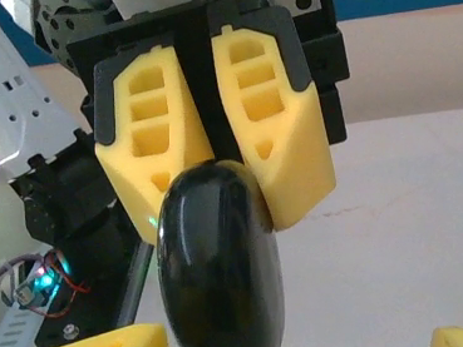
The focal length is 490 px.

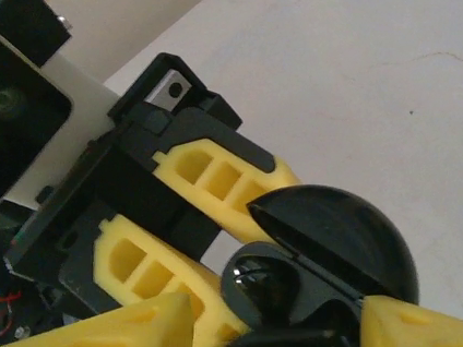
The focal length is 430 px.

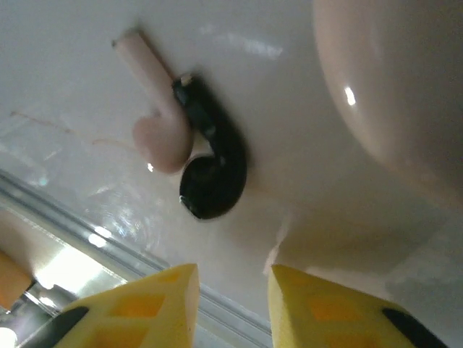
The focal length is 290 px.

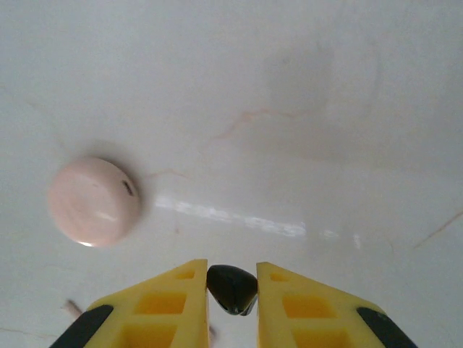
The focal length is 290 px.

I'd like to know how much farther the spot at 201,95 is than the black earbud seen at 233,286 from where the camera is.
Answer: 51 mm
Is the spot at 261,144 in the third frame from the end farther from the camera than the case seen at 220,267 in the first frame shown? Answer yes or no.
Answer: yes
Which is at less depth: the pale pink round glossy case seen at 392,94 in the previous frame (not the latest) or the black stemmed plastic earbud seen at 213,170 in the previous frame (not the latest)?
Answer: the pale pink round glossy case
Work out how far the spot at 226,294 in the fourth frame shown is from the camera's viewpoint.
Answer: 83 mm
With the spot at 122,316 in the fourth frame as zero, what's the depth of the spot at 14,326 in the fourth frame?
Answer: 162 mm
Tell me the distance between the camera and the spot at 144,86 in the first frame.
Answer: 155 mm
